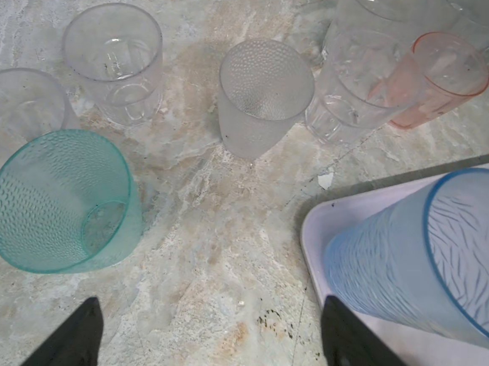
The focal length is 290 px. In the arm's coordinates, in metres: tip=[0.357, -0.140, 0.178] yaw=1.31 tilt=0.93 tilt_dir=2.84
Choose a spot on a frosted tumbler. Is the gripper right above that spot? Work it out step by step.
Frosted tumbler: pixel (477, 218)
Where the gripper would land: (199, 302)
Gap right in the image ≈ 0.167 m
Gap up in the image ≈ 0.042 m
Image right, in the arm's axes = (cos(yaw), sin(yaw)) = (cos(1.31), sin(1.31)) = (0.258, 0.966)
Image up, in the arm's axes = (-sin(yaw), cos(yaw)) = (-0.966, 0.258)
Move = gap right × image right + gap up × image up = 0.167 × (0.258, 0.966) + 0.042 × (-0.966, 0.258) = (0.003, 0.172) m
Target = tip + move = (0.357, -0.140) + (0.003, 0.172) = (0.360, 0.032) m
Distance to move = √(0.003² + 0.172²) = 0.172 m
Lined up (within 0.02 m)? 0.172 ≥ 0.02, so no
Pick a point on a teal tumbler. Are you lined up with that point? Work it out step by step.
Teal tumbler: pixel (84, 210)
Where the gripper would land: (199, 302)
Gap right in the image ≈ -0.108 m
Gap up in the image ≈ 0.073 m
Image right, in the arm's axes = (cos(yaw), sin(yaw)) = (cos(1.31), sin(1.31)) = (0.258, 0.966)
Image up, in the arm's axes = (-sin(yaw), cos(yaw)) = (-0.966, 0.258)
Move = gap right × image right + gap up × image up = -0.108 × (0.258, 0.966) + 0.073 × (-0.966, 0.258) = (-0.098, -0.085) m
Target = tip + move = (0.357, -0.140) + (-0.098, -0.085) = (0.259, -0.225) m
Distance to move = √((-0.098)² + (-0.085)²) = 0.130 m
Lined up (within 0.02 m)? 0.130 ≥ 0.02, so no
